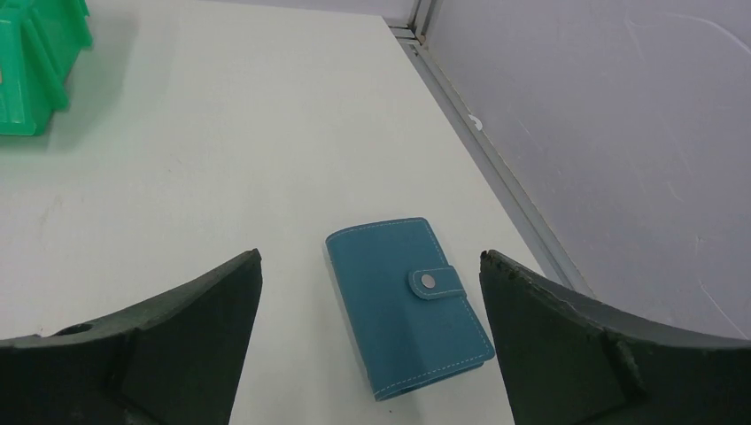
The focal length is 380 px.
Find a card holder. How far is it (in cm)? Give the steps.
Location: (403, 305)
Edge pixels: (381, 221), (437, 381)
Apparent span = √((437 - 381)² + (381 - 221)²) = 170 px
Physical span ≈ 10.7 cm
Distance = focal length · physical span / apparent span = 380 · 10.7 / 170 = 23.9 cm
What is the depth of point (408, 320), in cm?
22.2
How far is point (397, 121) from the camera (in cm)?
38.9
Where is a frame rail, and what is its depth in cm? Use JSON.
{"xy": [496, 168], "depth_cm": 41.8}
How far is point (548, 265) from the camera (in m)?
0.341
